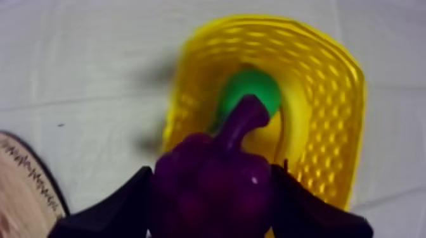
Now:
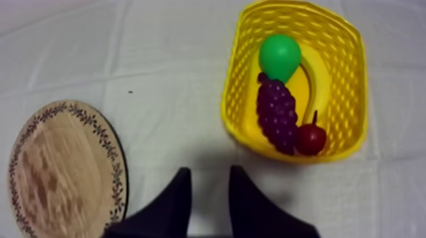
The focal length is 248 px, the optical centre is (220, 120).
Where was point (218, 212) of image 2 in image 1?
out of view
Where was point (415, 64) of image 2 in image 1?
[414, 82]
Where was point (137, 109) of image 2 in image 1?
[70, 149]
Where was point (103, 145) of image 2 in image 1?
[42, 192]
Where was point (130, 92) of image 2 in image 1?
[60, 125]
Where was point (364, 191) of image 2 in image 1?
hidden
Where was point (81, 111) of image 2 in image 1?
[13, 148]
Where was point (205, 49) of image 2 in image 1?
[144, 65]
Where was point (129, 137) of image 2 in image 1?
[66, 181]
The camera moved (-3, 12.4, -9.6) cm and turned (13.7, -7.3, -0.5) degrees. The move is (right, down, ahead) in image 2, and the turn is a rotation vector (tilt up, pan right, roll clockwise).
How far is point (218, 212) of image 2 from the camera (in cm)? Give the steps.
Match in image 1: out of view, so can't triangulate
Estimated depth ~ 33.5 cm
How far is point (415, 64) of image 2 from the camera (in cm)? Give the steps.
Match in image 1: (414, 82)
Lens distortion: too large to triangulate
Estimated depth ~ 37.6 cm
